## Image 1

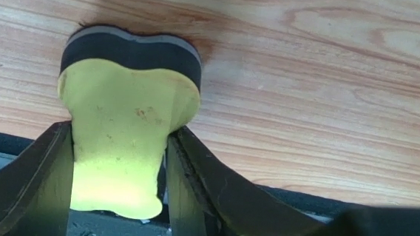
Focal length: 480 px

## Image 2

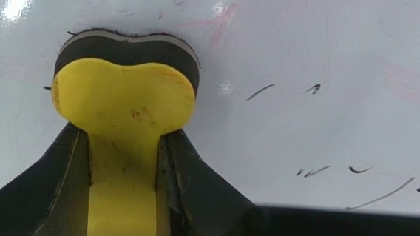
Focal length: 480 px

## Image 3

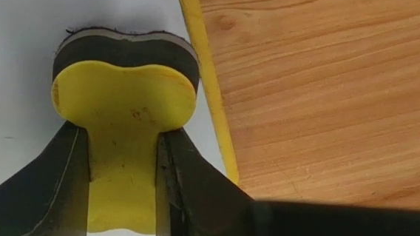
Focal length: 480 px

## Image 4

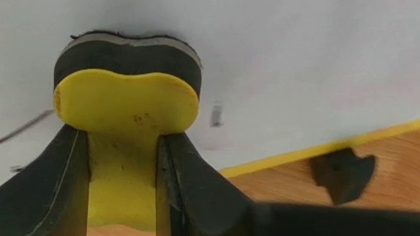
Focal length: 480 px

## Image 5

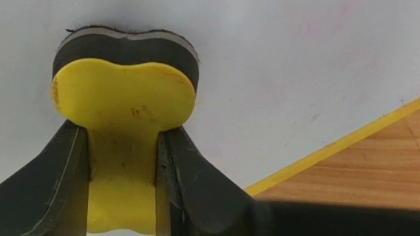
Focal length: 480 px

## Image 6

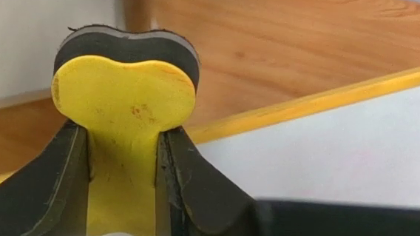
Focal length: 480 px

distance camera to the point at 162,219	0.104 metres
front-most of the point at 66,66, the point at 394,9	the point at 66,66
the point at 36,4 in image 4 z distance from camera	0.120 metres
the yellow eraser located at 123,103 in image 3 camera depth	0.121 metres
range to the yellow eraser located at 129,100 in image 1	0.119 metres
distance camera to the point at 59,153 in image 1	0.112 metres
